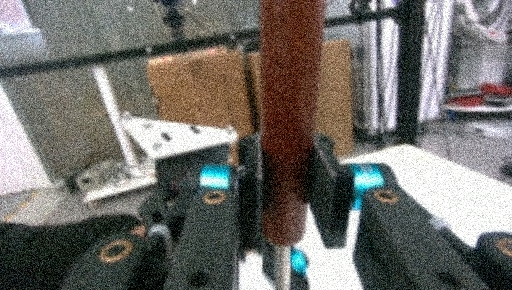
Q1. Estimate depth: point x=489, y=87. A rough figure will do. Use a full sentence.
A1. From the viewpoint of this photo, point x=489, y=87 is 8 feet away.

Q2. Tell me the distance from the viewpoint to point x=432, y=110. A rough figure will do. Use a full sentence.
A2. The estimated depth of point x=432, y=110 from the camera is 8 feet.

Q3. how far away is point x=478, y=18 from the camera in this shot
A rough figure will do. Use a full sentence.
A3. The photo places point x=478, y=18 at a depth of 8 feet.

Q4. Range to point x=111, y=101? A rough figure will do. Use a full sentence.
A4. The estimated depth of point x=111, y=101 from the camera is 7 feet.

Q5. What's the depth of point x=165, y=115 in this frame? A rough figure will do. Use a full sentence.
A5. Looking through the camera, point x=165, y=115 is about 6 feet away.

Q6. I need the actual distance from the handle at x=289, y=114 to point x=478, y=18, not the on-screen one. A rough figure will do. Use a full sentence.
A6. The direct distance between the handle at x=289, y=114 and point x=478, y=18 works out to 10 feet.

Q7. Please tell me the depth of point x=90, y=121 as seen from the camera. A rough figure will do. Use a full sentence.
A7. The range from the camera to point x=90, y=121 is 8 feet.

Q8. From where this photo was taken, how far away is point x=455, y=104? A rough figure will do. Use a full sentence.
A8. The scene depth at point x=455, y=104 is 8 feet.

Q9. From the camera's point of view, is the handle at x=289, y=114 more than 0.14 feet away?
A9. yes

